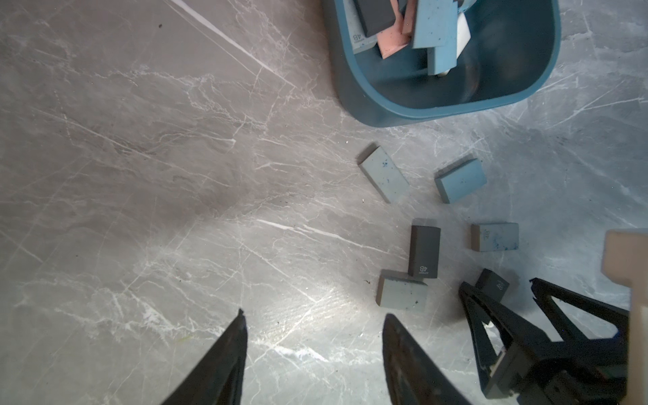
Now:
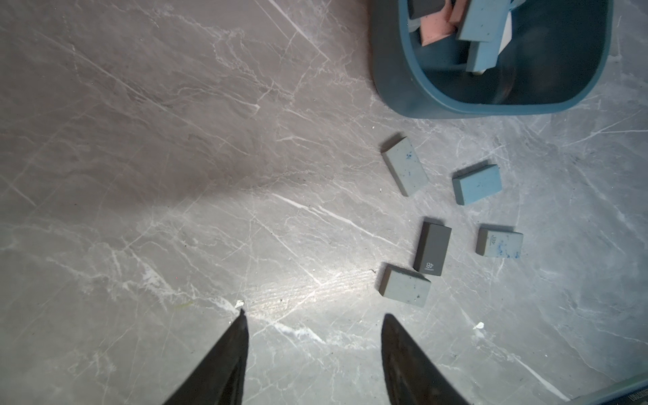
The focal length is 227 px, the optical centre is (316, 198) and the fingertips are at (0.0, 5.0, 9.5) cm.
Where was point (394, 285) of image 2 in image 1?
[390, 294]
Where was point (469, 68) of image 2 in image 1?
[430, 72]
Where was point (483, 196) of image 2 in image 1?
[469, 192]
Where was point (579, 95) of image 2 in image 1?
[538, 81]
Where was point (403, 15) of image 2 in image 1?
[346, 40]
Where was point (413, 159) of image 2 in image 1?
[390, 166]
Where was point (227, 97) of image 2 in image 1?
[205, 137]
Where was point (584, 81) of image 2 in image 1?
[542, 66]
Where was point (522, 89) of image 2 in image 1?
[488, 82]
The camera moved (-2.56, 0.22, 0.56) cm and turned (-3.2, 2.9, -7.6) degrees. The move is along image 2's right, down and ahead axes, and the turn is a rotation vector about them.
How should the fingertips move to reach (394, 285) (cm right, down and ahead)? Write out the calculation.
Same point in image 1: (390, 294)
Lens distortion: small
Corrected for the turn = (390, 294) rotated by (3.2, -2.9, 7.6) degrees = (364, 286)
Disparity in x = 364 - 394 = -30 px
Pixels from centre = 364 - 316 = 48 px
Depth = (focal length * move right - pixels from centre * move ahead) / disparity = (227 * (-2.56) - 48 * 0.56) / (-30) = (-581.12 - 26.88) / (-30) = -608 / (-30) = 20.3 cm
Right of the camera ~ 6.9 cm
Down from the camera ~ 7.3 cm
From the fingertips = (right, down, depth) - fingertips = (6.9, 7.3, 20.3) - (0.0, 5.0, 9.5) = (6.9, 2.3, 10.8) cm
Would the fingertips close on that exact spot? no
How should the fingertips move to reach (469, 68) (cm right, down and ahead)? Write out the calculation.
Same point in image 1: (430, 72)
Lens distortion: small
Corrected for the turn = (430, 72) rotated by (3.2, -2.9, 7.6) degrees = (436, 74)
Disparity in x = 436 - 469 = -33 px
Pixels from centre = 436 - 316 = 120 px
Depth = (focal length * move right - pixels from centre * move ahead) / disparity = (227 * (-2.56) - 120 * 0.56) / (-33) = (-581.12 - 67.2) / (-33) = -648.32 / (-33) = 19.6 cm
Right of the camera ~ 13.2 cm
Down from the camera ~ -10.6 cm
From the fingertips = (right, down, depth) - fingertips = (13.2, -10.6, 19.6) - (0.0, 5.0, 9.5) = (13.2, -15.6, 10.1) cm
Would the fingertips close on that exact spot? no
